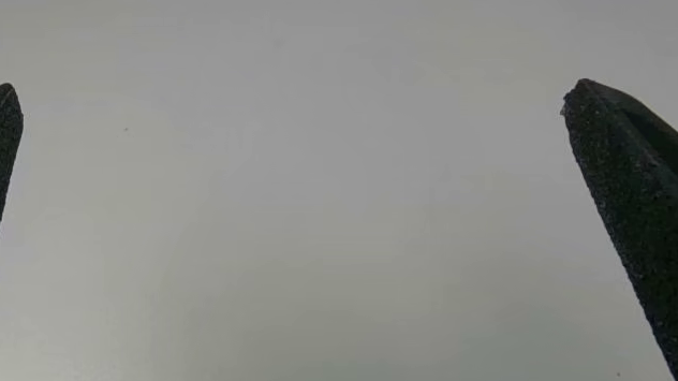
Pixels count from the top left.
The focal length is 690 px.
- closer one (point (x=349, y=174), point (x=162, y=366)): point (x=162, y=366)
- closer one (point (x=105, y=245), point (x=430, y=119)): point (x=105, y=245)
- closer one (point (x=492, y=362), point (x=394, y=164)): point (x=492, y=362)
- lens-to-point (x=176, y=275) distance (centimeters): 25.5
